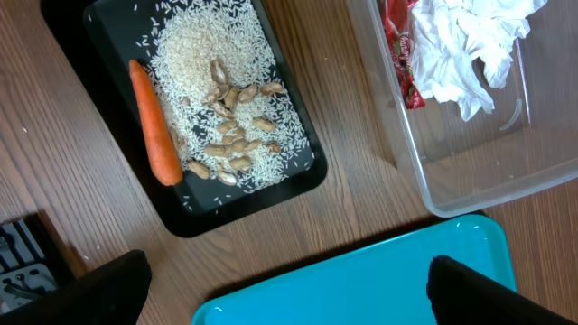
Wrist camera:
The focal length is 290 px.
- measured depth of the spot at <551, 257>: 38.5 cm
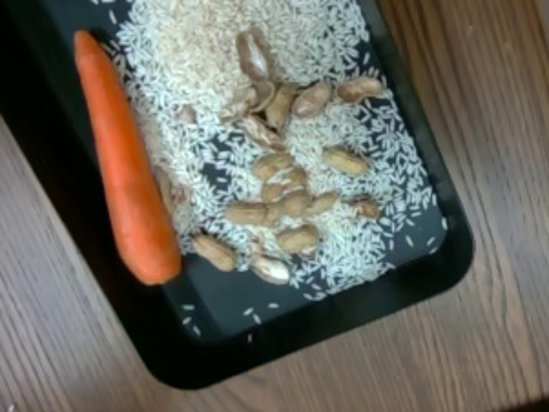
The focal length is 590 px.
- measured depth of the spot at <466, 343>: 33.9 cm
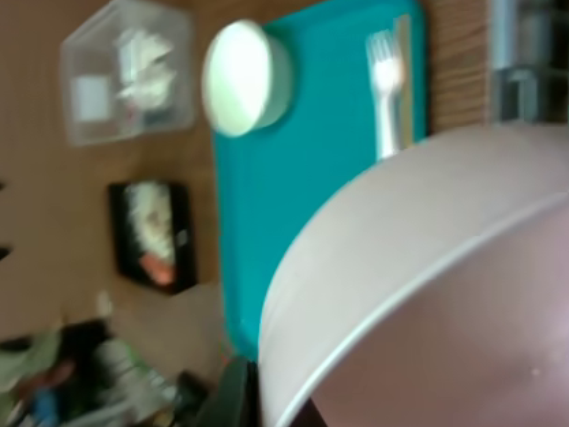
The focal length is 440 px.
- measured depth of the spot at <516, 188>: 6.5 cm
